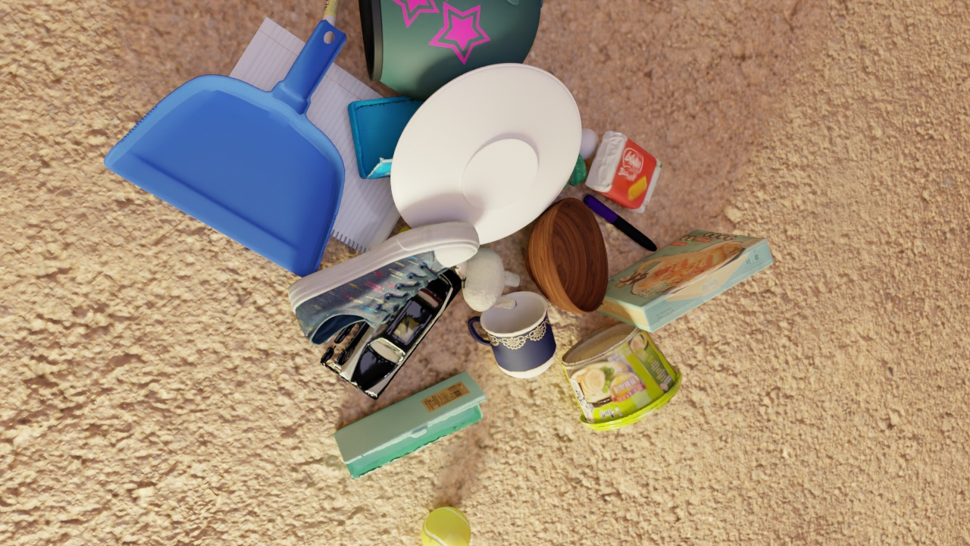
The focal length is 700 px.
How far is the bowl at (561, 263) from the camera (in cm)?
89.0
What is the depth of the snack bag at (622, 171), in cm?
90.5
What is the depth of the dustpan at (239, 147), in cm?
76.3
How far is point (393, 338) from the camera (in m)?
0.809
